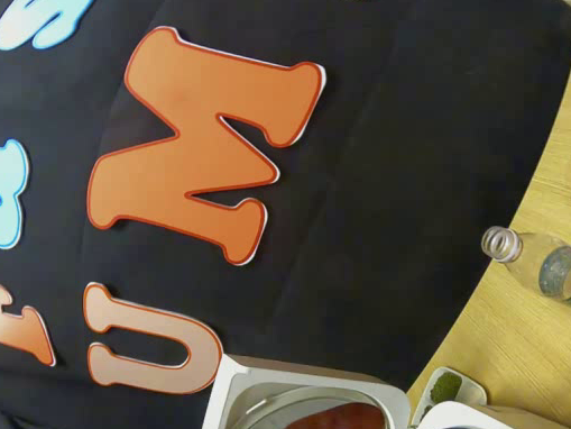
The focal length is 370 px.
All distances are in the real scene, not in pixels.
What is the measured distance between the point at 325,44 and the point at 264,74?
108 millimetres

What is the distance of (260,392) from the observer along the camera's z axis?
0.258 metres

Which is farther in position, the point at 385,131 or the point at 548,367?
the point at 385,131

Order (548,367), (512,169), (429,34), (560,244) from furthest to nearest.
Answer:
(512,169), (429,34), (548,367), (560,244)

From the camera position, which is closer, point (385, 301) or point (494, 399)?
point (494, 399)

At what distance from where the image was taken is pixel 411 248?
0.589m

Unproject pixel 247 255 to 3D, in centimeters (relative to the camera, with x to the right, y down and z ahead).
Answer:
(-6.2, 7.4, 57.4)

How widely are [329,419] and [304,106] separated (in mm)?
499

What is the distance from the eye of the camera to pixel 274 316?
611 mm

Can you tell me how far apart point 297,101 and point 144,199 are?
0.288 metres

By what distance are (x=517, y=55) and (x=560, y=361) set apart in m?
0.581

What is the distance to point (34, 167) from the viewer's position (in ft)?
1.692

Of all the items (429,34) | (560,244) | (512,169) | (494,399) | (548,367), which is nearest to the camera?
(560,244)

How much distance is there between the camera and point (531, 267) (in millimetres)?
261

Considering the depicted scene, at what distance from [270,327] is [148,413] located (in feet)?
1.429

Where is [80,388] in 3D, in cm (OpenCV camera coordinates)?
(-51.1, 43.9, 66.1)

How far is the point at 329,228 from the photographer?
57.2 centimetres

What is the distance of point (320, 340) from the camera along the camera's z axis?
0.633m

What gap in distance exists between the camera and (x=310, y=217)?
1.854ft

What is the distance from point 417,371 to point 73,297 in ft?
2.442

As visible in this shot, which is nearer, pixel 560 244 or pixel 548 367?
pixel 560 244

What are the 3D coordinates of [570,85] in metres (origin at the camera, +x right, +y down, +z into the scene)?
(0.484, -0.295, 0.446)

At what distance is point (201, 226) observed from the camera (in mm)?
556
